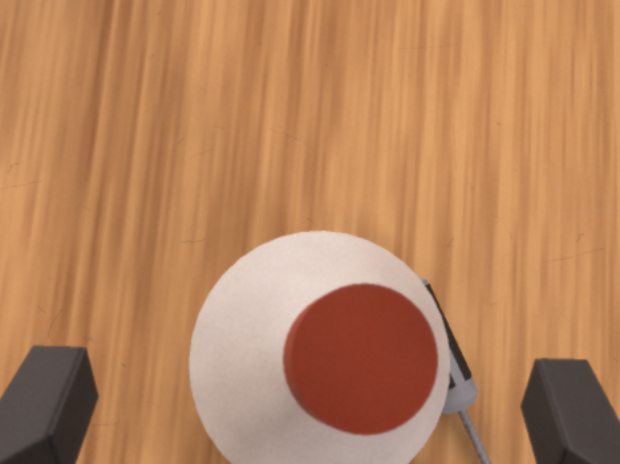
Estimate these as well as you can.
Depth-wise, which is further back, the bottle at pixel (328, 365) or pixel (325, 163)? Pixel (325, 163).
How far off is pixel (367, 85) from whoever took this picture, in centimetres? 30.6 centimetres.
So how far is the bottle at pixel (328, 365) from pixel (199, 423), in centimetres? 14.8 centimetres.
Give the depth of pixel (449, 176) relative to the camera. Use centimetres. 30.4 centimetres.
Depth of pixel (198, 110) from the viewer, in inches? 11.5 inches.
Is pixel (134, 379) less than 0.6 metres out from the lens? Yes.
